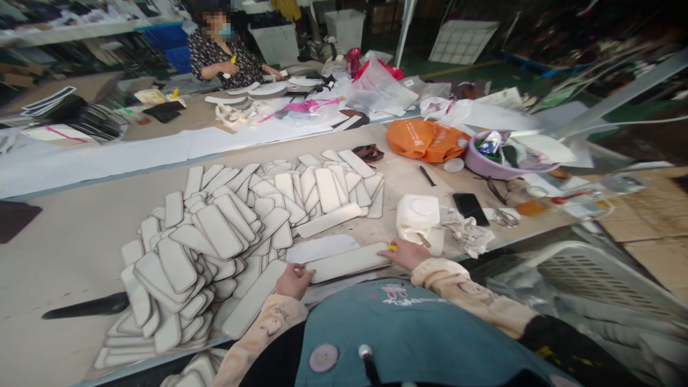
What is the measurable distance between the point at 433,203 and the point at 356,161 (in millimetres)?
414

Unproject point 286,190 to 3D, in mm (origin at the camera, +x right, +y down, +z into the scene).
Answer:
(-192, -37, 610)

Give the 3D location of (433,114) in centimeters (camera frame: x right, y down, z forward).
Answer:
(50.1, -59.4, 88.1)

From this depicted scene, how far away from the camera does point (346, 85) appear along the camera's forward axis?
1.097 metres

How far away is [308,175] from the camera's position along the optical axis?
648 mm

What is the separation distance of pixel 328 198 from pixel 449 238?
0.457m

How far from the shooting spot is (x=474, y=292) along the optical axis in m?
0.292

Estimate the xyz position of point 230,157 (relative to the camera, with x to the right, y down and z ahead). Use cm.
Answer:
(-55.3, -27.6, 84.5)

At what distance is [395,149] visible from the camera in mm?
767

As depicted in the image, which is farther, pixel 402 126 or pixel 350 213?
pixel 402 126

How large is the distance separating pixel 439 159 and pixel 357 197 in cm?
40.3

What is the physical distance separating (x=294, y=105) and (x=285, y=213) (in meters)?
0.912

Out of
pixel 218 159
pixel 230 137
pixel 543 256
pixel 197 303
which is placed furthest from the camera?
pixel 230 137

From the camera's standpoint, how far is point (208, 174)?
77.3 centimetres

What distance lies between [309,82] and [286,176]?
3.873ft

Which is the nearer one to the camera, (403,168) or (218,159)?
(403,168)

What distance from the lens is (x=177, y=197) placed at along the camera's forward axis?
70.7cm

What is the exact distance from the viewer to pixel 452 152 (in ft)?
2.253

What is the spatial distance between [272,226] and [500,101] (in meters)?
1.683

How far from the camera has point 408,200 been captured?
52.5 centimetres

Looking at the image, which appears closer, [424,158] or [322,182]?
[322,182]

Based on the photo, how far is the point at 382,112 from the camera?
97.1 centimetres

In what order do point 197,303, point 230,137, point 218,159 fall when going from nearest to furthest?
point 197,303 → point 218,159 → point 230,137
